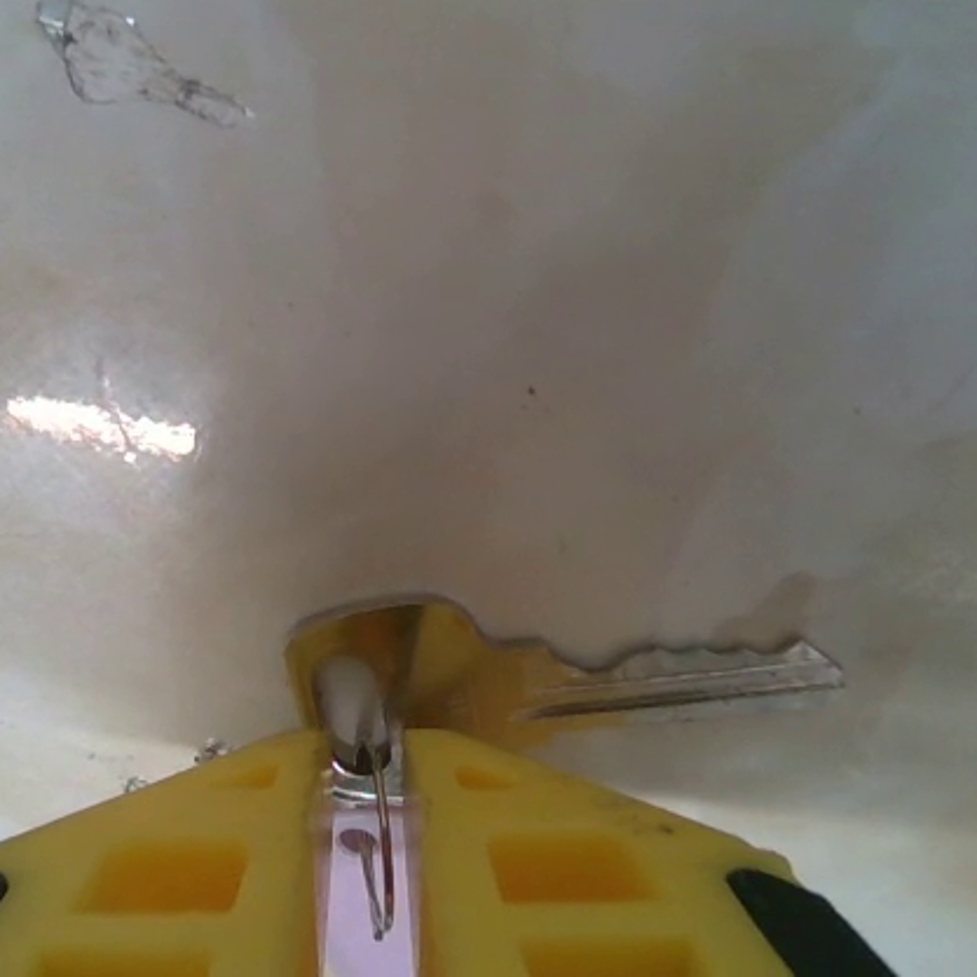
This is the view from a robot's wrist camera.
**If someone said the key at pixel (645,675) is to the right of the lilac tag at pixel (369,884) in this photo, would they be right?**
yes

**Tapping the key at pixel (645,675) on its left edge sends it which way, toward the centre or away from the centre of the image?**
away from the centre

